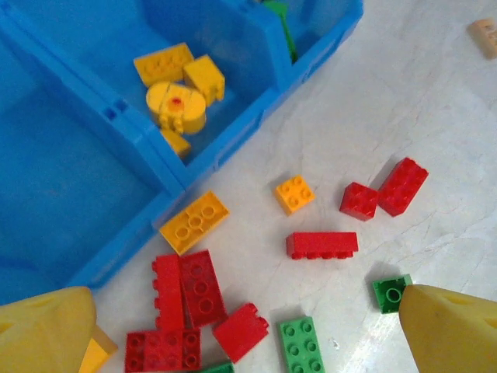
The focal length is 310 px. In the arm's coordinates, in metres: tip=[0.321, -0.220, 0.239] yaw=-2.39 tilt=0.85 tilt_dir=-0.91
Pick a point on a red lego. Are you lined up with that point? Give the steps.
Red lego: pixel (238, 334)
Going straight down, the gripper lands at: (223, 309)
Gap right in the image ~ 0.013 m
Gap up in the image ~ -0.020 m
Image right, in the arm's axes = (cos(yaw), sin(yaw)) = (cos(-2.39), sin(-2.39)) = (-0.731, -0.683)
Image up, in the arm's axes = (-sin(yaw), cos(yaw)) = (0.683, -0.731)
Move = gap right * image right + gap up * image up = 0.013 * (-0.731, -0.683) + (-0.020) * (0.683, -0.731) = (-0.023, 0.006) m
New position = tip + move = (0.321, -0.220) + (-0.023, 0.006) = (0.298, -0.214) m
Distance to move = sqrt((-0.023)**2 + 0.006**2) = 0.024 m
Lined up (within 0.02 m)? 0.024 >= 0.02, so no
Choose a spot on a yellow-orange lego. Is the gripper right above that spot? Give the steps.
Yellow-orange lego: pixel (189, 227)
Going straight down, the gripper lands at: (223, 309)
Gap right in the image ~ -0.035 m
Gap up in the image ~ 0.075 m
Image right, in the arm's axes = (cos(yaw), sin(yaw)) = (cos(-2.39), sin(-2.39)) = (-0.731, -0.683)
Image up, in the arm's axes = (-sin(yaw), cos(yaw)) = (0.683, -0.731)
Move = gap right * image right + gap up * image up = -0.035 * (-0.731, -0.683) + 0.075 * (0.683, -0.731) = (0.077, -0.031) m
New position = tip + move = (0.321, -0.220) + (0.077, -0.031) = (0.398, -0.251) m
Distance to move = sqrt(0.077**2 + (-0.031)**2) = 0.083 m
Lined up (within 0.02 m)? 0.083 >= 0.02, so no
